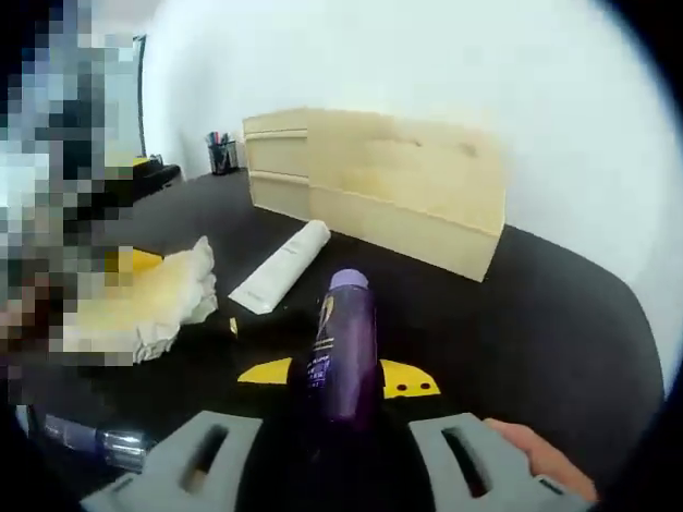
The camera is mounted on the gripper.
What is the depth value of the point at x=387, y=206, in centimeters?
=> approximately 22.1 centimeters
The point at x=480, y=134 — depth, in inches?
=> approximately 11.1 inches
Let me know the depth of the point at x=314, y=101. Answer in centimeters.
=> approximately 43.1 centimeters
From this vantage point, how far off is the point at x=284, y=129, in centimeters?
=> approximately 24.7 centimeters
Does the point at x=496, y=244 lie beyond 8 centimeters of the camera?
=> yes
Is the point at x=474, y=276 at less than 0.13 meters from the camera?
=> no
